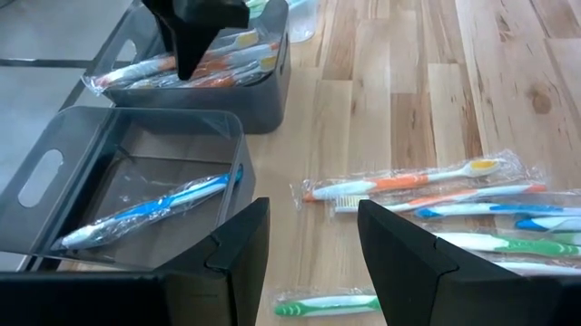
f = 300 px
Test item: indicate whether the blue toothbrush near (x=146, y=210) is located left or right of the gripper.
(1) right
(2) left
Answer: (2) left
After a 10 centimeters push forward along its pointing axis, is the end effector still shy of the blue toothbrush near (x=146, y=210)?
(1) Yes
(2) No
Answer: (1) Yes
